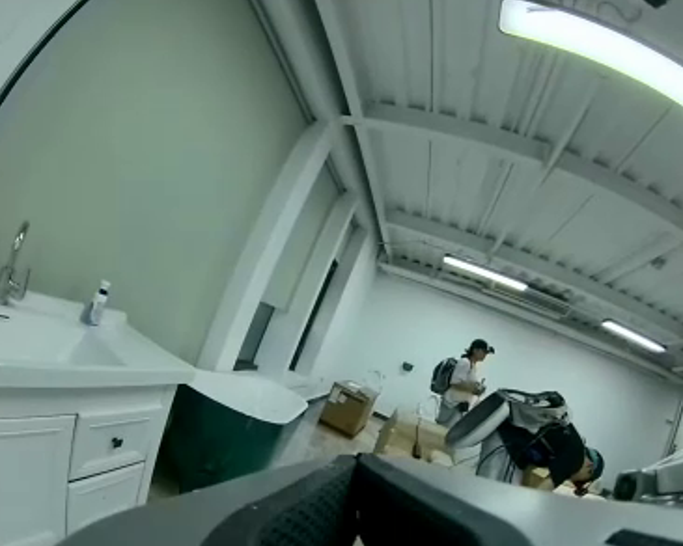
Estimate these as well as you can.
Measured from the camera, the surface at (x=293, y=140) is 2010 mm away.
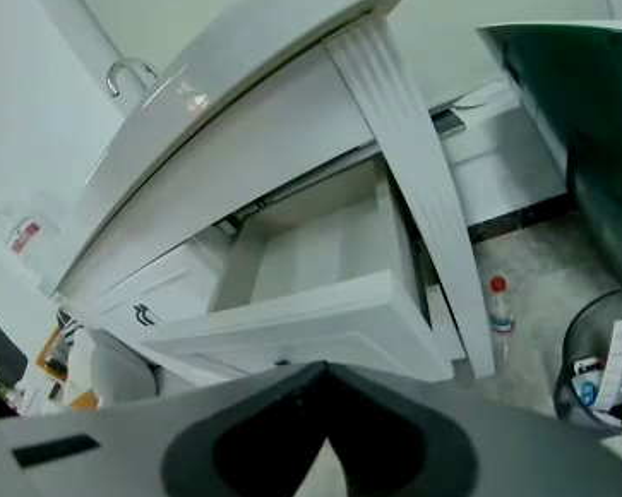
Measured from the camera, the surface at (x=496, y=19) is 455 mm away.
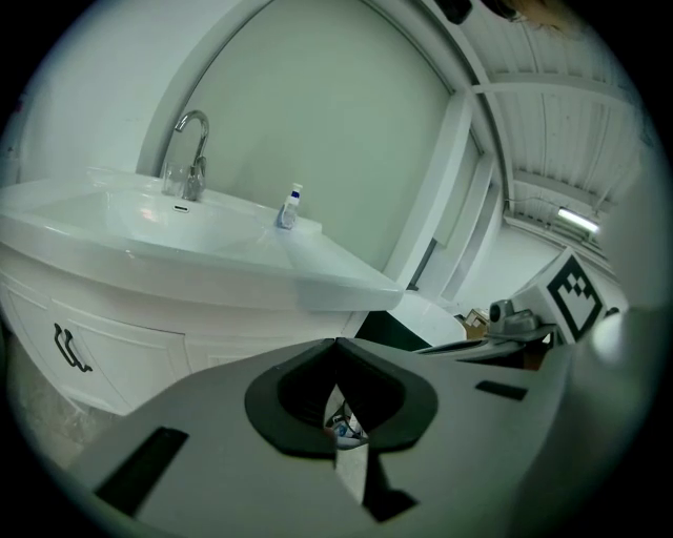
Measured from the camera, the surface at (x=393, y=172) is 917 mm away.
